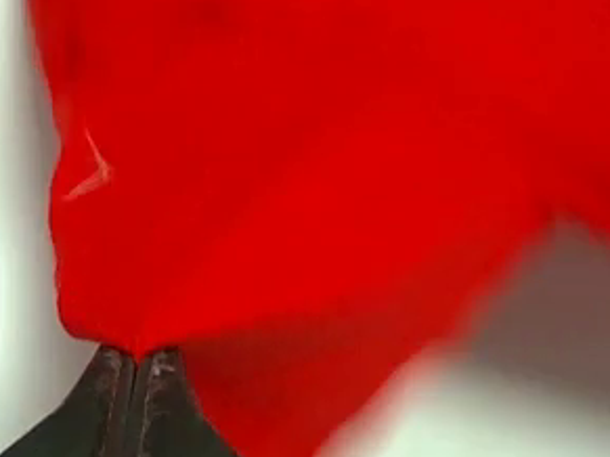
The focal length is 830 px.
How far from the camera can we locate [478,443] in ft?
1.365

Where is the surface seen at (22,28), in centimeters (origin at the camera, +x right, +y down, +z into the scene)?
(-13.6, -9.7, 38.6)

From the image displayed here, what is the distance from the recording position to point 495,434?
0.421 meters

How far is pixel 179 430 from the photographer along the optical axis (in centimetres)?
9.8

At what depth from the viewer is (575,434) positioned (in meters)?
0.437

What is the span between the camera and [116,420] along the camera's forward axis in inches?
3.96

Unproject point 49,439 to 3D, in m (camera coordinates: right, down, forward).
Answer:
(-0.030, 0.025, 0.092)

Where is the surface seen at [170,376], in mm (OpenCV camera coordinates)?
(-20, 22, 121)

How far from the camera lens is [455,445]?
0.411m

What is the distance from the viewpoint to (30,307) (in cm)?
35.3

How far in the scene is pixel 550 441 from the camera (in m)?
0.431

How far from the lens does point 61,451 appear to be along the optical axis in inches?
3.49
